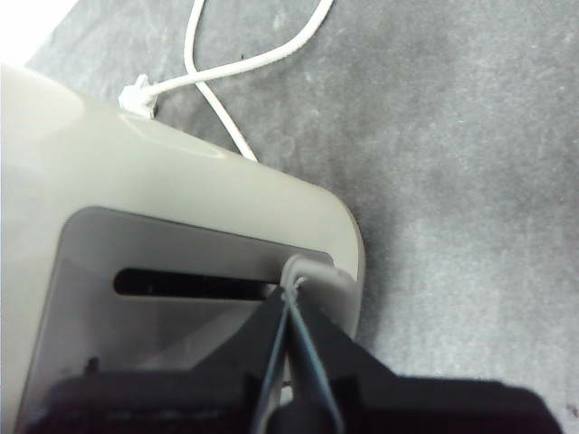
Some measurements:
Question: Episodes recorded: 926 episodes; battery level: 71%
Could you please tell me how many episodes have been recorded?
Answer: 926 episodes have been recorded.

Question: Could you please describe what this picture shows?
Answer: A dark gripper is reaching toward a grey lever beside a dark slot on a rounded, cream-coloured appliance that looks like a toaster, with a white cord lying on the mottled grey surface around it.

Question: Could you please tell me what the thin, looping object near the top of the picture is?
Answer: It is a white cord.

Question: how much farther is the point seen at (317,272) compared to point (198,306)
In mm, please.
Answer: 31

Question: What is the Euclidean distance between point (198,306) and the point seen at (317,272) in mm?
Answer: 49

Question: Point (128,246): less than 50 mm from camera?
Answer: no

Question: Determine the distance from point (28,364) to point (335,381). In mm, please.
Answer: 69

